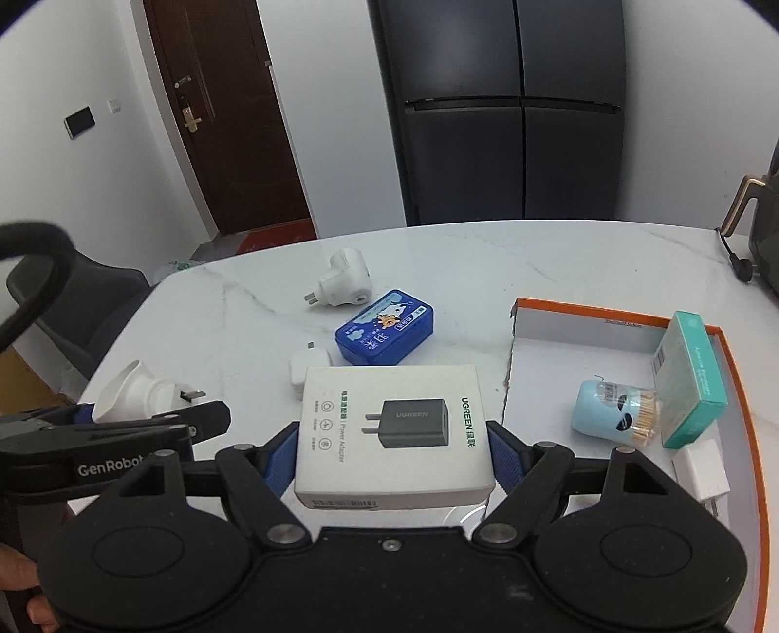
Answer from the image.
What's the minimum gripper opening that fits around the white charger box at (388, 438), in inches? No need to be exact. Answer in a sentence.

To fit around the white charger box at (388, 438), the fingers should spread 3 inches.

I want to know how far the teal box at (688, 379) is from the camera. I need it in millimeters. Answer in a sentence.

Measured from the camera, the teal box at (688, 379) is 213 millimeters away.

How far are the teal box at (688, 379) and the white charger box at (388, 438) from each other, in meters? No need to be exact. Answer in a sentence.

The real-world distance between the teal box at (688, 379) and the white charger box at (388, 438) is approximately 0.25 meters.

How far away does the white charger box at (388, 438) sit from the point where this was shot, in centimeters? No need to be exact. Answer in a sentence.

The estimated depth of the white charger box at (388, 438) from the camera is 12 centimeters.

